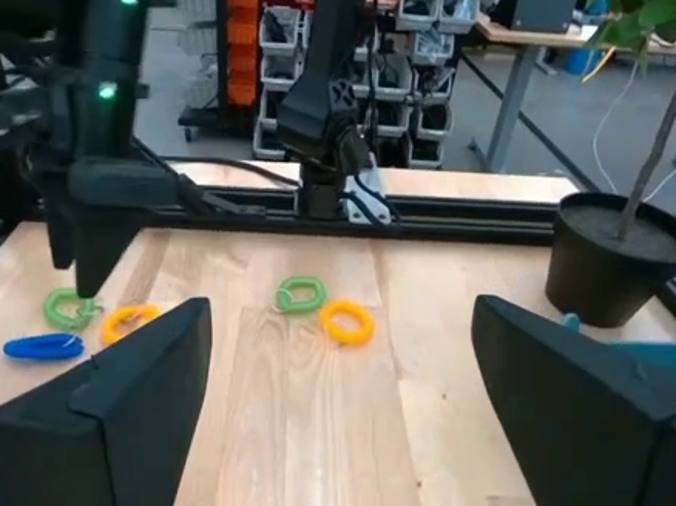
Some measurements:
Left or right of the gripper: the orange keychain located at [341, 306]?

right

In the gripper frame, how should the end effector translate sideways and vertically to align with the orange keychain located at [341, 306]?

right 1.5 inches; down 7.3 inches

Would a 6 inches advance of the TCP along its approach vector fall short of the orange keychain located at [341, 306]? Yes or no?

yes

